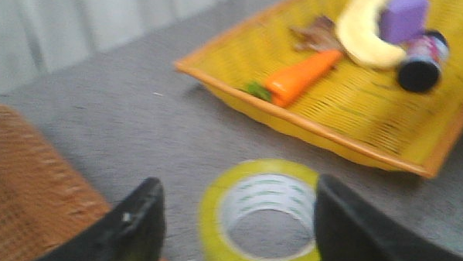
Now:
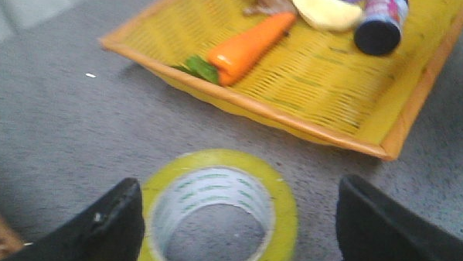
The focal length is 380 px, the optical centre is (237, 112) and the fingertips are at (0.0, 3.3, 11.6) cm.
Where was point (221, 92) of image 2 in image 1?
[278, 111]
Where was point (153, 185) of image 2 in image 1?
[220, 183]
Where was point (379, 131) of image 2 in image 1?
[419, 154]
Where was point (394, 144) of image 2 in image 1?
[433, 164]
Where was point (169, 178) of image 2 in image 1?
[233, 179]
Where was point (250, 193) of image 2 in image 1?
[301, 199]
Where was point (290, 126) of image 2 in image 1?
[338, 143]
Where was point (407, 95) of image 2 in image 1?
[445, 128]
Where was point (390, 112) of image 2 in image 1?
[429, 141]
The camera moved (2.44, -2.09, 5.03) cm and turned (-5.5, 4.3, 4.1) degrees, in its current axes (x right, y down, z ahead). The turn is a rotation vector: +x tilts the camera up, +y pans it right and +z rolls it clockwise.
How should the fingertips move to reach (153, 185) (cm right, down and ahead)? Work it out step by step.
In image 1: (220, 183)
Lens distortion: small
Without the rotation = (220, 183) rotated by (5.5, -4.3, -4.1) degrees = (195, 148)
Parallax in x = 195 − 153 = 42 px
Pixels from centre = 195 − 237 = -42 px
Depth = (focal length × move right − pixels from centre × move ahead) ÷ parallax = (380 × 2.44 − (-42) × 5.03) ÷ 42 = (927.2 − (-211.26)) ÷ 42 = 1138.46 ÷ 42 = 27.1 cm
Right of the camera = (x − centre x) × depth ÷ focal length = (153 − 237) × 27.1 ÷ 380 = -6.0 cm
Down from the camera = (y − centre y) × depth ÷ focal length = (185 − 112) × 27.1 ÷ 380 = 5.2 cm
Offset = (right, down, depth) − fingertips = (-6.0, 5.2, 27.1) − (0.0, 3.3, 11.6) = (-6.0, 1.9, 15.5) cm
Is that point where the fingertips would close? no
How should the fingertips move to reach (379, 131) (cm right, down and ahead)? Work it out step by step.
In image 1: (419, 154)
Lens distortion: small
Without the rotation = (419, 154) rotated by (5.5, -4.3, -4.1) degrees = (386, 105)
Parallax in y = 105 − 131 = -26 px
Pixels from centre = 105 − 112 = -7 px
Depth = (focal length × move down − pixels from centre × move ahead) ÷ parallax = (380 × (-2.09) − (-7) × 5.03) ÷ (-26) = (-794.2 − (-35.21)) ÷ (-26) = -758.99 ÷ (-26) = 29.2 cm
Right of the camera = (x − centre x) × depth ÷ focal length = (379 − 237) × 29.2 ÷ 380 = 10.9 cm
Down from the camera = (y − centre y) × depth ÷ focal length = (131 − 112) × 29.2 ÷ 380 = 1.5 cm
Offset = (right, down, depth) − fingertips = (10.9, 1.5, 29.2) − (0.0, 3.3, 11.6) = (10.9, -1.8, 17.6) cm
Is that point where the fingertips would close? no
